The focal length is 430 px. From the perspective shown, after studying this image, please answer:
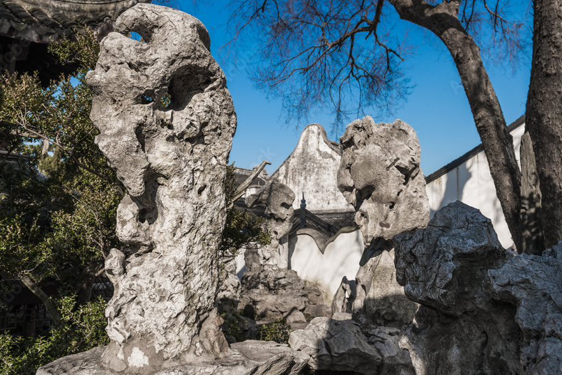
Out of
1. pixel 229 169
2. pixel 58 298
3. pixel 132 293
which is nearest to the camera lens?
pixel 132 293

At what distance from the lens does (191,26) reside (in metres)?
3.15

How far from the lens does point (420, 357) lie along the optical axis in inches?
91.9

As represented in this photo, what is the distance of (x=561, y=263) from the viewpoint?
1.79 metres

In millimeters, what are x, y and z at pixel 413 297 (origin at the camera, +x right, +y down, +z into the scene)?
(708, 585, 2262)

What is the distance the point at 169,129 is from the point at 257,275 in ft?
26.4

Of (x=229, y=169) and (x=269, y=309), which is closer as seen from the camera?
(x=229, y=169)

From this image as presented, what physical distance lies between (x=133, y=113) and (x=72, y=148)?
1813 millimetres

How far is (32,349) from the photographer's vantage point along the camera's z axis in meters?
3.95

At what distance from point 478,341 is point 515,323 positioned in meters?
0.25

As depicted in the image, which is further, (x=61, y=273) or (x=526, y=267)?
(x=61, y=273)

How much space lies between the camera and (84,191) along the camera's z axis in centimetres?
455

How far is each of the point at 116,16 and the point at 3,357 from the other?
442 centimetres

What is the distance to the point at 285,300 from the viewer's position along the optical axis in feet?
30.6

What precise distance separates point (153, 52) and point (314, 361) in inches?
135

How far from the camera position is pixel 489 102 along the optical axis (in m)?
4.32

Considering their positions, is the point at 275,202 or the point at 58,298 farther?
the point at 275,202

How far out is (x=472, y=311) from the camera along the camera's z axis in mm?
2096

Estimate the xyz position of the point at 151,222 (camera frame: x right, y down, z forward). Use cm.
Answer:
(-96, 26, 325)

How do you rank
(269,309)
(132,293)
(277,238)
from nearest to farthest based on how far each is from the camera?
(132,293), (269,309), (277,238)

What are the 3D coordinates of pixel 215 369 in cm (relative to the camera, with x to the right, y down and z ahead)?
(-44, 122, 290)

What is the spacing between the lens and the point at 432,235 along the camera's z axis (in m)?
2.28

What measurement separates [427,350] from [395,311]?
10.2 feet
